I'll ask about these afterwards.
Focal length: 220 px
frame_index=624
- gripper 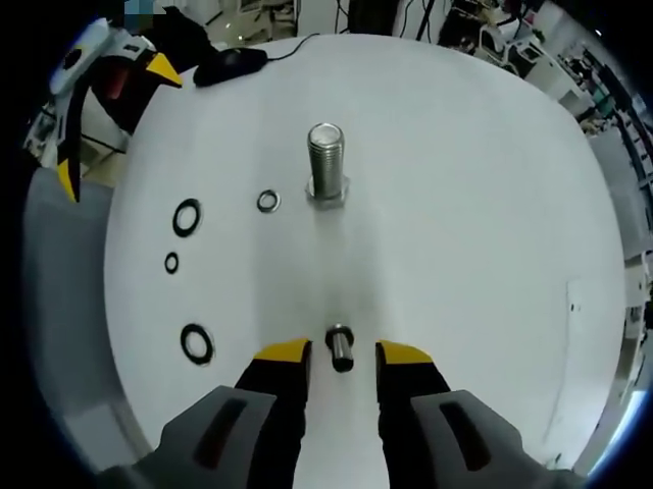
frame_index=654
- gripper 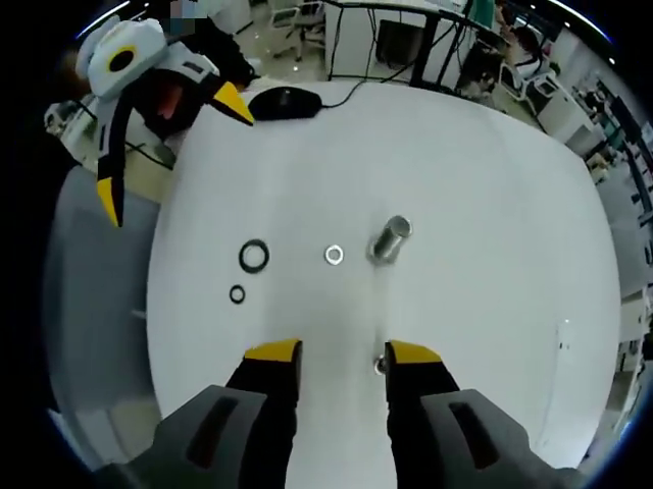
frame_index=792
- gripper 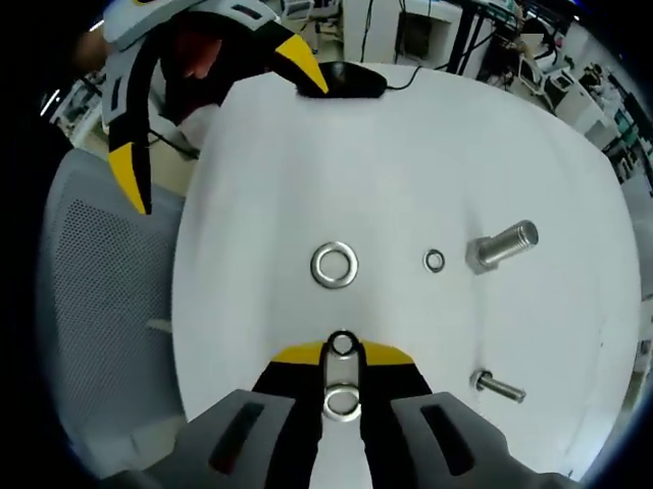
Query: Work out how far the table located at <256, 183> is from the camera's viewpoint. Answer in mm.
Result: Somewhere near 190mm.
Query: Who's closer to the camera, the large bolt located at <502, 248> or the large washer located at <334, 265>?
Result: That's the large bolt.
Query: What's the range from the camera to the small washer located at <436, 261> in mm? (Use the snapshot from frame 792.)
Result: 160mm or so.
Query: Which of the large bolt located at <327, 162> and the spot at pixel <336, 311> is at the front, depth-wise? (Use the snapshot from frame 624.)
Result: The closer one is the large bolt located at <327, 162>.
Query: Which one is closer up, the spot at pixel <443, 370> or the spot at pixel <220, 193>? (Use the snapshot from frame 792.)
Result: The spot at pixel <443, 370> is closer to the camera.
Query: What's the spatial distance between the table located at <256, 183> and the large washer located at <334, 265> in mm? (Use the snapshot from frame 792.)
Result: Best guess: 108mm.
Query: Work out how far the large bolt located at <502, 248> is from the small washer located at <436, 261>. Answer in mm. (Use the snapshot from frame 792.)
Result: ~57mm
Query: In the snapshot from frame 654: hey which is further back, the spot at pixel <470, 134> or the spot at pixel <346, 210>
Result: That would be the spot at pixel <470, 134>.
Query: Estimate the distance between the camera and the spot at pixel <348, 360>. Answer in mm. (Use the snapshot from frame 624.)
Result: About 86mm from the camera.
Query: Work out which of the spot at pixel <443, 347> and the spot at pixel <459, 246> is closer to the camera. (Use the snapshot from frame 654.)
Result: The spot at pixel <443, 347> is in front.
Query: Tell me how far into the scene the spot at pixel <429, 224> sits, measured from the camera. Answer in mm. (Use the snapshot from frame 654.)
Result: Its depth is about 221mm.
